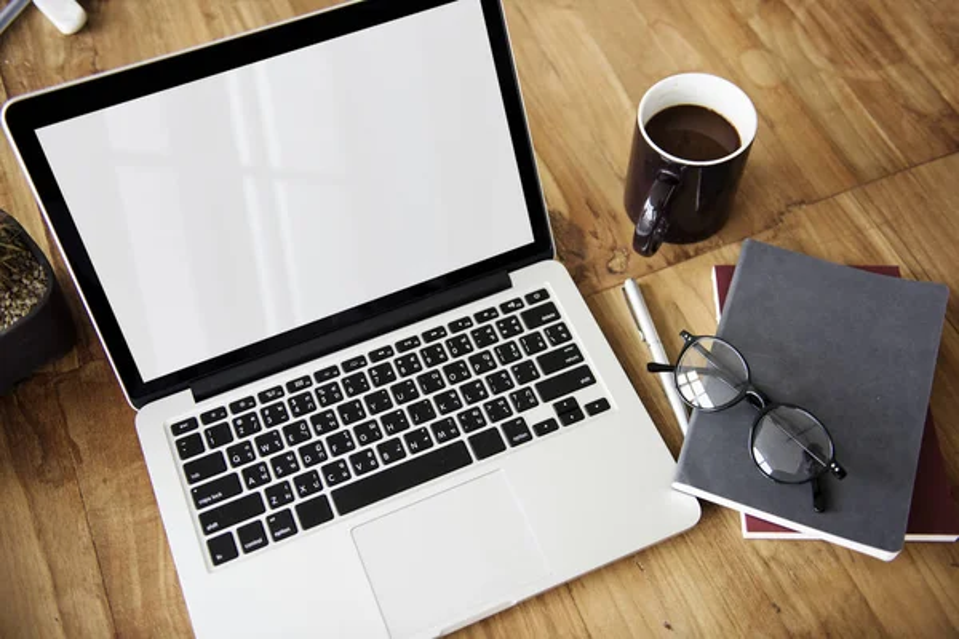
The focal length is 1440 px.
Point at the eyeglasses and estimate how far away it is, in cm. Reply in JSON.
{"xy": [774, 424], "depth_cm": 89.6}
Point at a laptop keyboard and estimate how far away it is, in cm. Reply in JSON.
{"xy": [381, 424], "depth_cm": 91.3}
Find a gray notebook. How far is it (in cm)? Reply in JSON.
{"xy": [833, 381], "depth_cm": 92.0}
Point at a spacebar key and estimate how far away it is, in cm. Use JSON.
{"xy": [401, 478], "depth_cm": 90.0}
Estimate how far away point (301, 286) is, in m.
0.92
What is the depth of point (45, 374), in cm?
96.5
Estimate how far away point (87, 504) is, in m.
0.92
